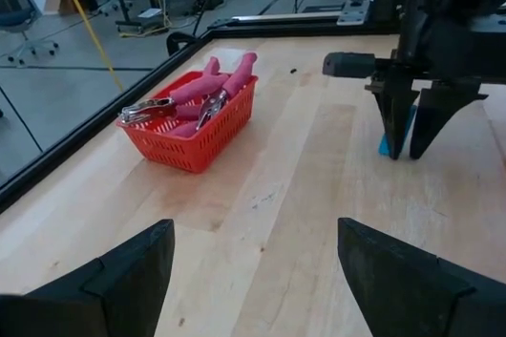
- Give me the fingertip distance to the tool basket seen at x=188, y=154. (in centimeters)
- 22.3 centimeters
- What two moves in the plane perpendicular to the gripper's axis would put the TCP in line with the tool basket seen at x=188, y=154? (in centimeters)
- 4.8 centimeters to the left, 3.4 centimeters down
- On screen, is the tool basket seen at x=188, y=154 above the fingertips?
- yes
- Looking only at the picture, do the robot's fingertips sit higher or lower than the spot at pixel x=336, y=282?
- higher
